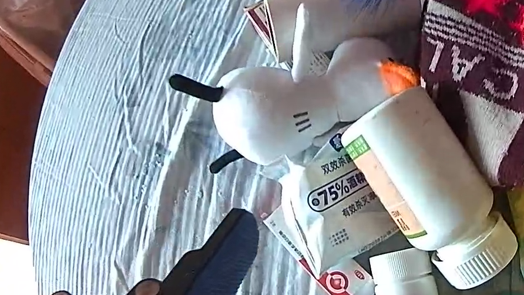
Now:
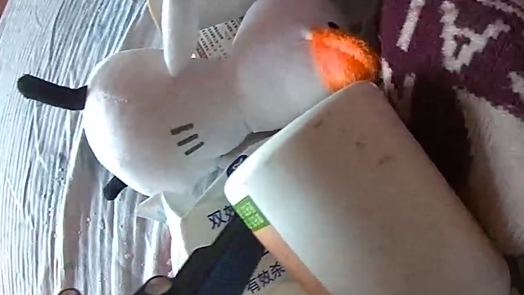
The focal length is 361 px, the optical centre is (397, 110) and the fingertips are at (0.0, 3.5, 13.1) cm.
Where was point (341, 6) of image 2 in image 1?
[391, 47]
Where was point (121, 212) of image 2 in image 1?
[221, 182]
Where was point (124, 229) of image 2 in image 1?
[222, 195]
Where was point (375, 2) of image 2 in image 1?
[413, 45]
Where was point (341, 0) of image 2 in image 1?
[389, 43]
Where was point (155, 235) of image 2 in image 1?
[252, 198]
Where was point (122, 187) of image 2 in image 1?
[232, 161]
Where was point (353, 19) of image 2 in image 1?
[400, 55]
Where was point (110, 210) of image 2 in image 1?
[210, 182]
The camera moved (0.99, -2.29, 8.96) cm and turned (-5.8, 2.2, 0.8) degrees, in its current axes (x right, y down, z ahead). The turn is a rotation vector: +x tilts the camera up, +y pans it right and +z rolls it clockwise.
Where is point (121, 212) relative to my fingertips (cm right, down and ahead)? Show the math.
Same point in image 1: (221, 182)
Lens distortion: too large to triangulate
Depth ≈ 14.2 cm
Right of the camera ≈ -14.4 cm
Down from the camera ≈ 5.3 cm
Offset = (right, down, depth) − fingertips = (-14.4, 5.3, 14.2) − (0.0, 3.5, 13.1) = (-14.4, 1.8, 1.1) cm
Would the fingertips close on that exact spot? no
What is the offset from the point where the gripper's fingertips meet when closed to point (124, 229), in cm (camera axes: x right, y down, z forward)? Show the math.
Same point in image 1: (222, 195)
Lens distortion: too large to triangulate
Depth ≈ 14.0 cm
Right of the camera ≈ -14.2 cm
Down from the camera ≈ 6.2 cm
Offset = (right, down, depth) − fingertips = (-14.2, 6.2, 14.0) − (0.0, 3.5, 13.1) = (-14.2, 2.7, 0.9) cm
Would the fingertips close on that exact spot? no
